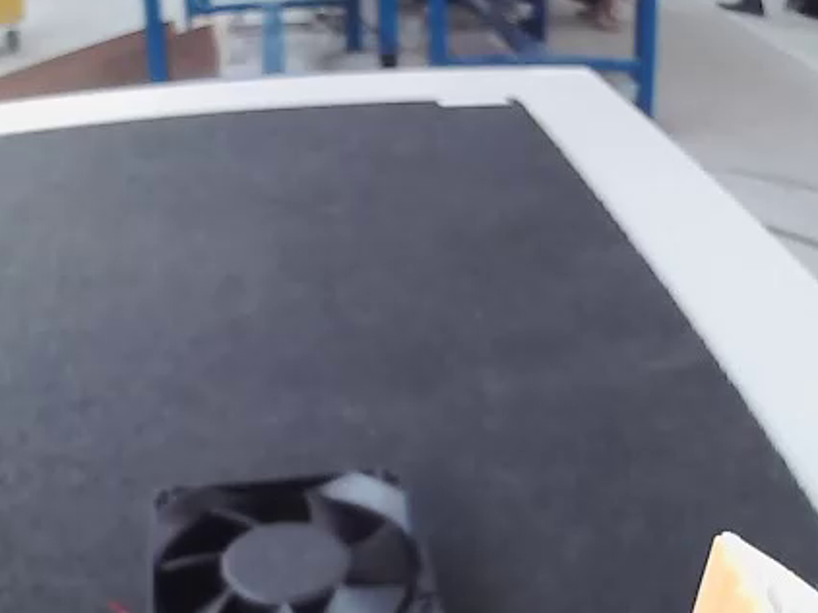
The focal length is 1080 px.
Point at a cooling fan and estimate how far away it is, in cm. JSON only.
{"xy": [297, 602], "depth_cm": 34.1}
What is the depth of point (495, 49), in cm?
362.1
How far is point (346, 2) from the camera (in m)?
3.94
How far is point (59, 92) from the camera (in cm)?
292.8
